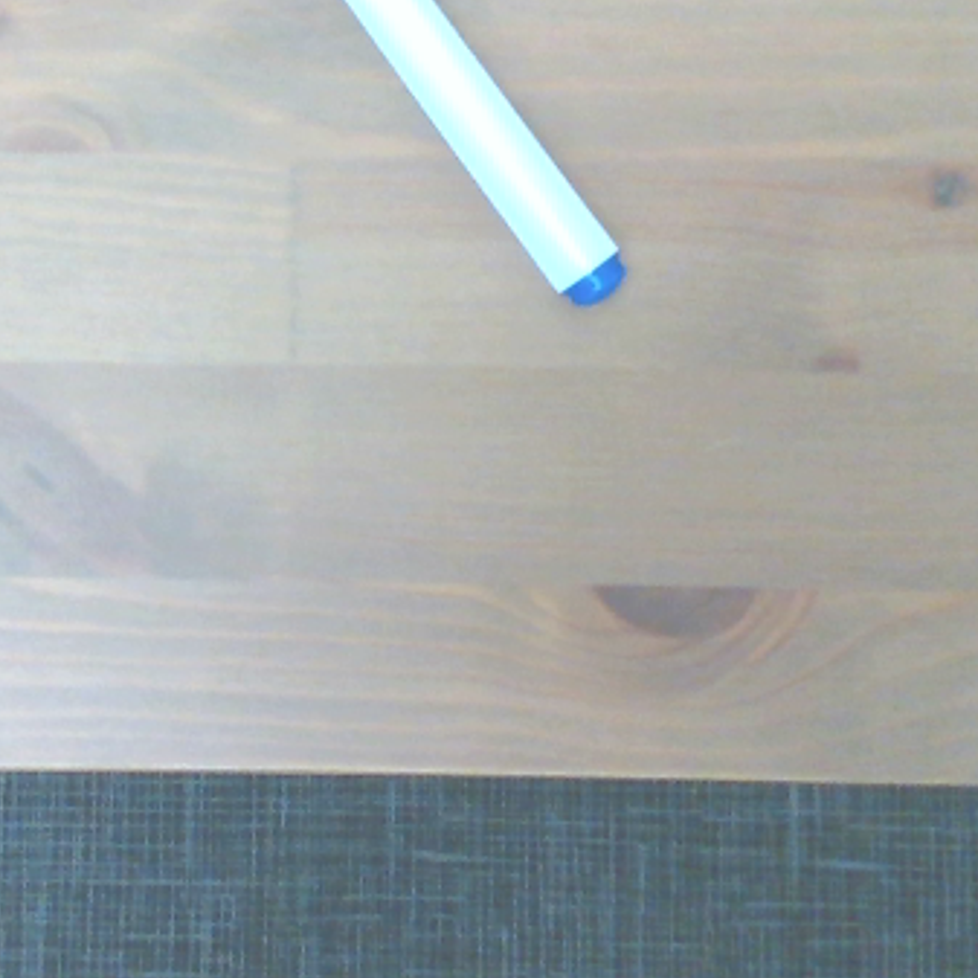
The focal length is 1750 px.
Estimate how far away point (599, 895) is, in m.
1.083
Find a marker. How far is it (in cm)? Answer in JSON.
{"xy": [422, 36], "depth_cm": 36.2}
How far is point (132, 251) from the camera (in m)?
0.376
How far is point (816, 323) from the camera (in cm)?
37.6
